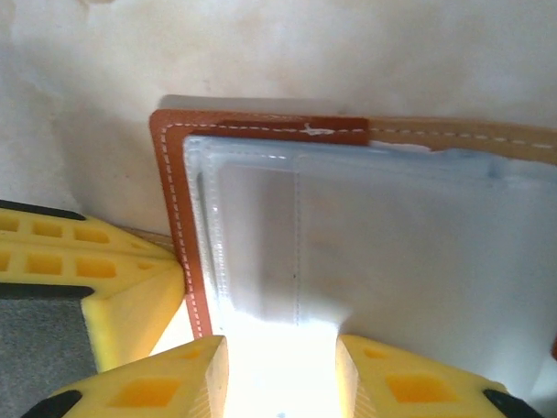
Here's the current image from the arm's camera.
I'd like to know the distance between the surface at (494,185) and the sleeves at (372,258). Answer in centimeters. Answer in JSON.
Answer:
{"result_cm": 2.8}
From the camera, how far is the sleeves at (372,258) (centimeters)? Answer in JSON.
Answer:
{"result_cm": 7.8}
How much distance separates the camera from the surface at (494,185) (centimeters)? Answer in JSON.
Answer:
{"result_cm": 6.7}
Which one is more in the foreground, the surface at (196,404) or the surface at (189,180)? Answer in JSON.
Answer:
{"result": "surface at (196,404)"}
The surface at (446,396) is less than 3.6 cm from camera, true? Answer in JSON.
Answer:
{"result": false}
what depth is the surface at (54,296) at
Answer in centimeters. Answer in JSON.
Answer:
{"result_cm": 7.8}
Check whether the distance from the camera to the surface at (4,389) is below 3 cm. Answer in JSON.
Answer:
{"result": false}
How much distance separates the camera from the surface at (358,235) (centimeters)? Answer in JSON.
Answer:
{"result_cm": 7.8}
